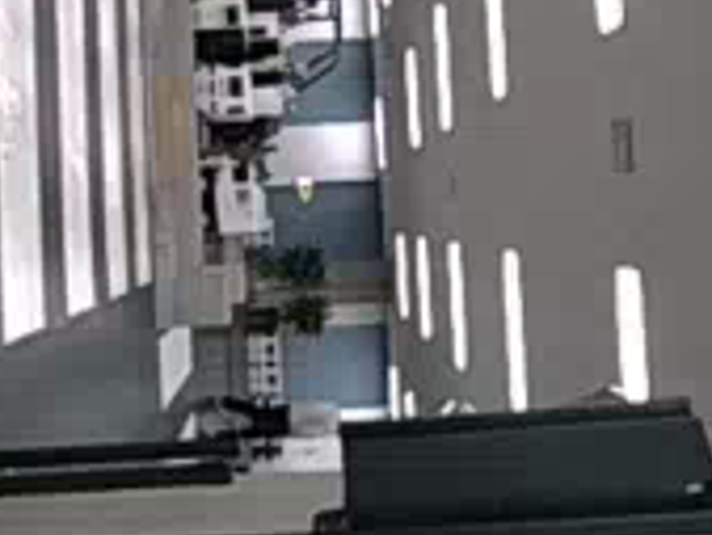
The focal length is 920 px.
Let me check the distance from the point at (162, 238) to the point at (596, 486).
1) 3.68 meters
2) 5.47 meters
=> 2)
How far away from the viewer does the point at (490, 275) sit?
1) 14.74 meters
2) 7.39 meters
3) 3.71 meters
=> 2)
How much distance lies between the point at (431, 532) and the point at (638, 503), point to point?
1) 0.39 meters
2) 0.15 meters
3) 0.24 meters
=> 1)
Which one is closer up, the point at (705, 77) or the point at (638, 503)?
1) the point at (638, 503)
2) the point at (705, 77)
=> 1)
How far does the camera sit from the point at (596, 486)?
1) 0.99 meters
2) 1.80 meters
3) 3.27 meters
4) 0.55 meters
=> 2)
